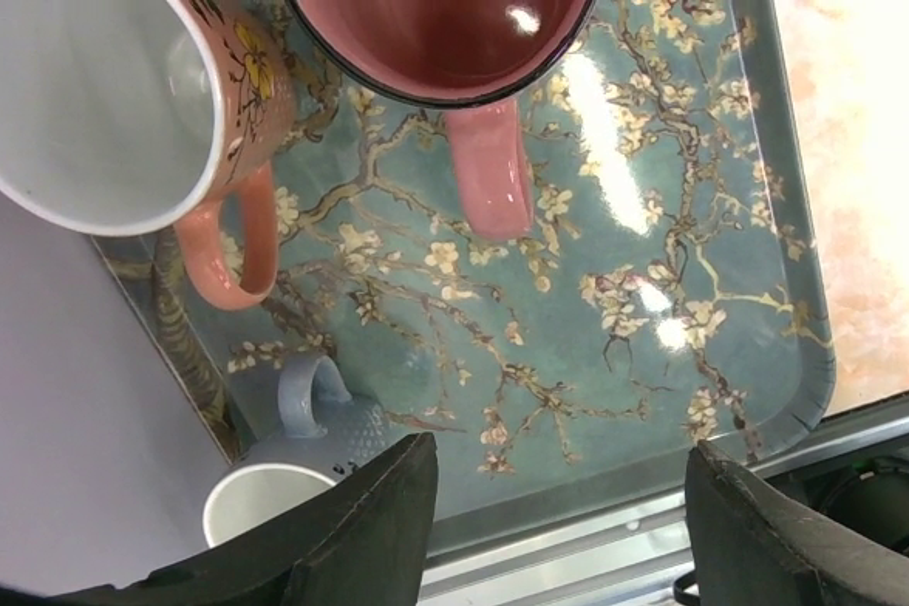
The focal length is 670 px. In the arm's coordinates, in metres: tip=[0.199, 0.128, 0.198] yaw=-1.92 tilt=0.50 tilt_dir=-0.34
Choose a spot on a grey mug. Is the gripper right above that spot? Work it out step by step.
Grey mug: pixel (333, 436)
Where the gripper would land: (557, 273)
Offset right in the picture ≈ -0.095 m
Offset up in the picture ≈ -0.056 m
Picture right, in the arm's axes = (cos(yaw), sin(yaw)) = (cos(-1.92), sin(-1.92)) = (-0.342, -0.940)
Picture up, in the arm's axes = (-sin(yaw), cos(yaw)) = (0.940, -0.342)
Move = offset right * picture right + offset up * picture up = -0.095 * (-0.342, -0.940) + (-0.056) * (0.940, -0.342) = (-0.020, 0.108) m
New position = tip + move = (0.199, 0.128) + (-0.020, 0.108) = (0.179, 0.236) m
Length of the move = sqrt((-0.020)^2 + 0.108^2) = 0.110 m
Lined up (within 0.02 m)? 0.110 >= 0.02, so no
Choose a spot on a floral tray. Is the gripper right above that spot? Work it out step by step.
Floral tray: pixel (600, 340)
Where the gripper would land: (557, 273)
Offset right in the picture ≈ 0.021 m
Offset up in the picture ≈ -0.035 m
Picture right, in the arm's axes = (cos(yaw), sin(yaw)) = (cos(-1.92), sin(-1.92)) = (-0.342, -0.940)
Picture up, in the arm's axes = (-sin(yaw), cos(yaw)) = (0.940, -0.342)
Move = offset right * picture right + offset up * picture up = 0.021 * (-0.342, -0.940) + (-0.035) * (0.940, -0.342) = (-0.040, -0.008) m
New position = tip + move = (0.199, 0.128) + (-0.040, -0.008) = (0.159, 0.120) m
Length of the move = sqrt((-0.040)^2 + (-0.008)^2) = 0.041 m
Lined up (within 0.02 m)? 0.041 >= 0.02, so no
